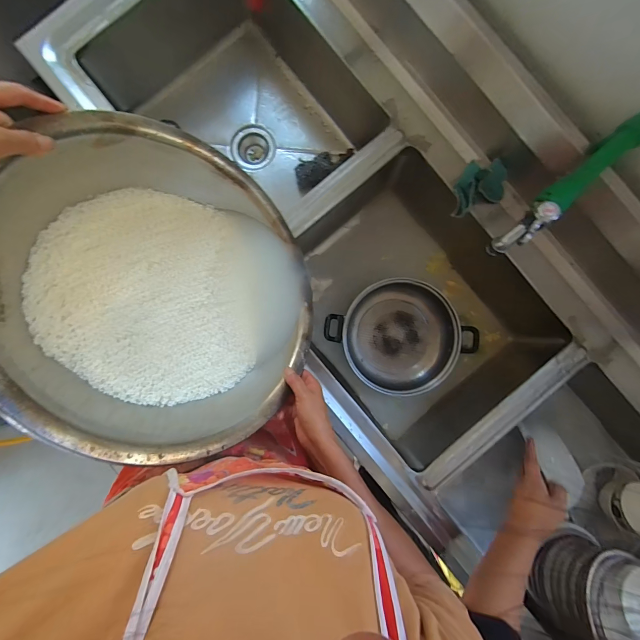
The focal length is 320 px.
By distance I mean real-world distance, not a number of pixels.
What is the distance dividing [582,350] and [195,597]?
713 mm

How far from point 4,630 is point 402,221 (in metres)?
0.81

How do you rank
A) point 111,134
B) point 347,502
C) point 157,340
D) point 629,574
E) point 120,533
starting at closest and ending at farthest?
point 120,533
point 347,502
point 111,134
point 157,340
point 629,574

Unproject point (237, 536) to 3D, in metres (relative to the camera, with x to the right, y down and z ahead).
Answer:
(-0.061, 0.158, 0.234)

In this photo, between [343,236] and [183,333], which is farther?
[343,236]

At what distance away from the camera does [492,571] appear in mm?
490

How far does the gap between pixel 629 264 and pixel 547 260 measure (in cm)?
11.3

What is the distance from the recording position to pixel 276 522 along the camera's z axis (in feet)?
0.82

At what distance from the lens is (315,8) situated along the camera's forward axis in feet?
2.04

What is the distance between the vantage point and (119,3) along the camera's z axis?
604 millimetres

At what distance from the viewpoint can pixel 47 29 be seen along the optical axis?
58.2 centimetres

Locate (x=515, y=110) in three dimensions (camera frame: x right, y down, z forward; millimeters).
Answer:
(317, -340, 537)

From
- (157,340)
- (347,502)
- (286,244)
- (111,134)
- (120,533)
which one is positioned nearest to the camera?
(120,533)

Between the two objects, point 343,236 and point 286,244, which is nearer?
point 286,244

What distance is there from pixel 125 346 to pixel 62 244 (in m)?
0.15

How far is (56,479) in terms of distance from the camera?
57.97 inches

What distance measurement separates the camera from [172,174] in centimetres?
47.1

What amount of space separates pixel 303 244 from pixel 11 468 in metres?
1.63

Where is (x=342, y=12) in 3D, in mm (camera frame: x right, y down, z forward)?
(42, -573, 613)

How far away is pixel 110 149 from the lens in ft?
1.30

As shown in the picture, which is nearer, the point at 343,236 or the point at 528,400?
the point at 528,400

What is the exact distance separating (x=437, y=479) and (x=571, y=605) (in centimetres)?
36.2

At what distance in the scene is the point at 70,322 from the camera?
0.41m
